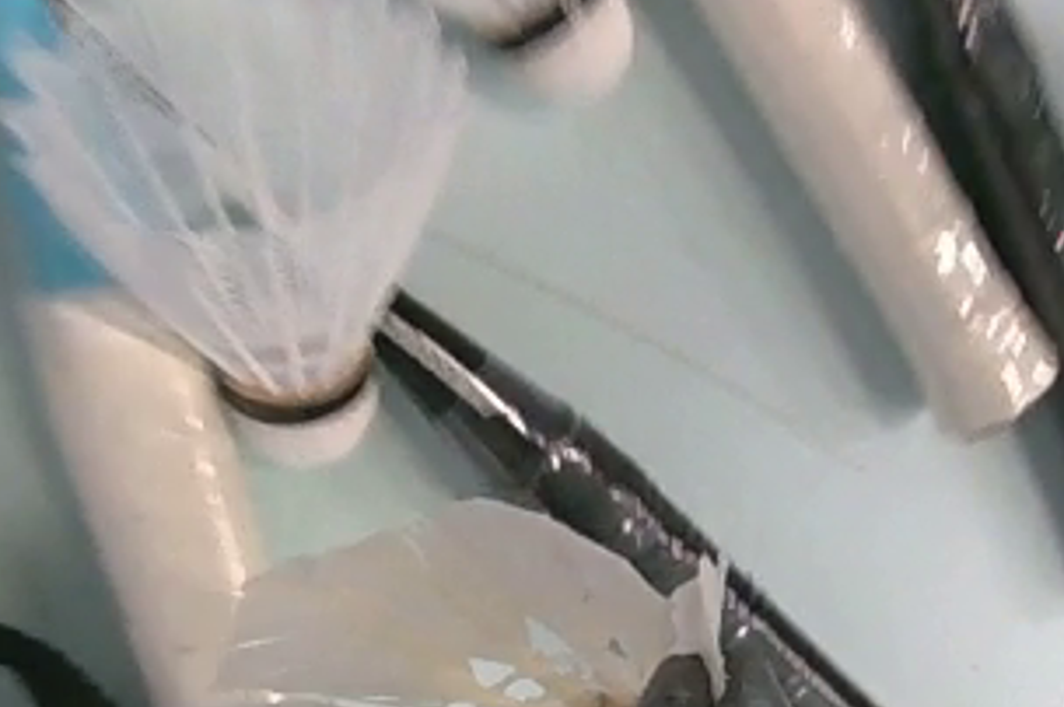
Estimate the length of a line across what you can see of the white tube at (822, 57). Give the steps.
Real size: about 2.7 cm
Endpoints: (754, 96), (873, 29)
Size in pixels = sqrt((873 - 754)^2 + (96 - 29)^2) = 137 px
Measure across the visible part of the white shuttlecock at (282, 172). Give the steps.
Real size: about 6.3 cm
Endpoints: (133, 299), (443, 37)
Size in pixels = sqrt((443 - 133)^2 + (299 - 37)^2) = 406 px
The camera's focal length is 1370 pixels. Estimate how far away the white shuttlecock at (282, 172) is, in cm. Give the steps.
Depth = focal length * real size / size in pixels = 1370 * 6.3 / 406 = 21.3 cm
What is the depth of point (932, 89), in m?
0.293
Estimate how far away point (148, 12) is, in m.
0.211
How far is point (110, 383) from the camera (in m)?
0.219
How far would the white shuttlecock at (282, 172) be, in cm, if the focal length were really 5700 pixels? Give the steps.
Depth = focal length * real size / size in pixels = 5700 * 6.3 / 406 = 88.4 cm
